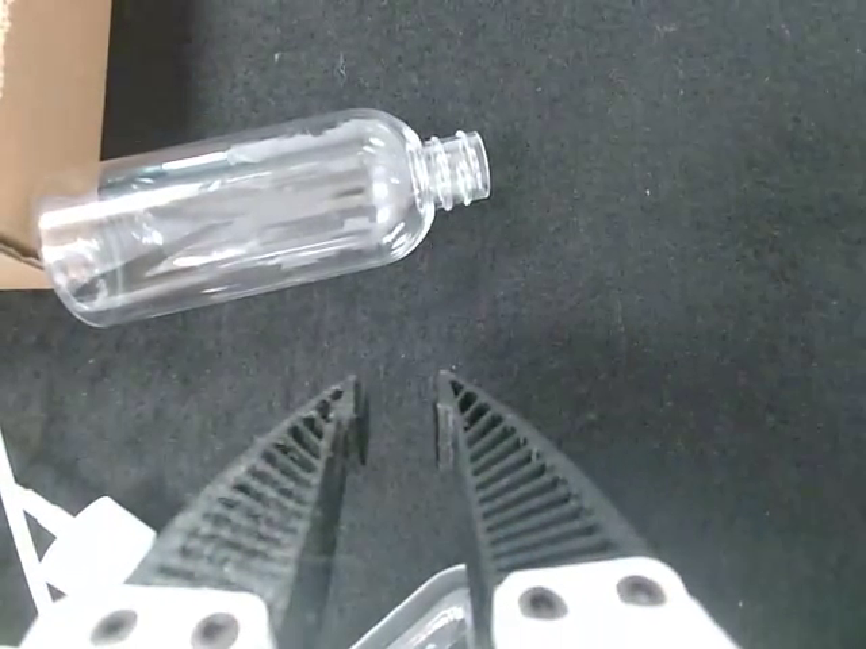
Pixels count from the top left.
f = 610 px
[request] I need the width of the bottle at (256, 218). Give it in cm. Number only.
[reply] 4.0
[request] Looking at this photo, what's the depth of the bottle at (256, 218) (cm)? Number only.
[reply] 15.2
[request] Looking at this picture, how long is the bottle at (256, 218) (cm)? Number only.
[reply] 11.1
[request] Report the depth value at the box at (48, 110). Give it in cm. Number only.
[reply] 16.4
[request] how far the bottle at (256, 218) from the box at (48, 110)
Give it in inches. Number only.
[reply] 2.6
